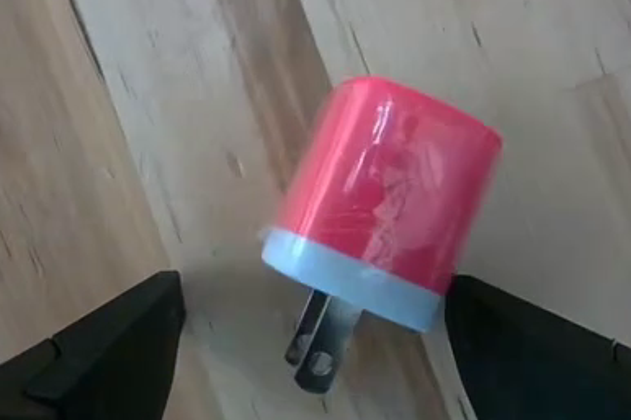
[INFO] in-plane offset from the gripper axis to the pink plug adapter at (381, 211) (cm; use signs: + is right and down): [1, -3]
